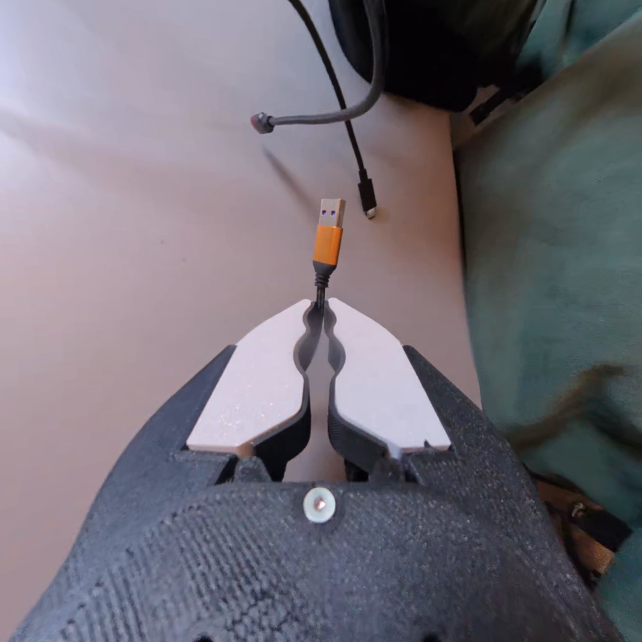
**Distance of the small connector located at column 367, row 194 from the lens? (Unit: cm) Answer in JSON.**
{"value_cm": 21.5}

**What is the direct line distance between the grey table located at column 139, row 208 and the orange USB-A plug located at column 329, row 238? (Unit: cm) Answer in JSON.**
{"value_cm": 11.2}

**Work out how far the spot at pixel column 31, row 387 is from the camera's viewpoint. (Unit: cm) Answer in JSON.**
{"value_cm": 12.3}

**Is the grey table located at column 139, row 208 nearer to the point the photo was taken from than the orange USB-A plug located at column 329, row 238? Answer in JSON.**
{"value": false}

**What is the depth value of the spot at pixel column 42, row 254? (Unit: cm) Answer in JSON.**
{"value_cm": 13.1}

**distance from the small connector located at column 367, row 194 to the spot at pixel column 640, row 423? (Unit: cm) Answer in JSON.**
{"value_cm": 24.5}

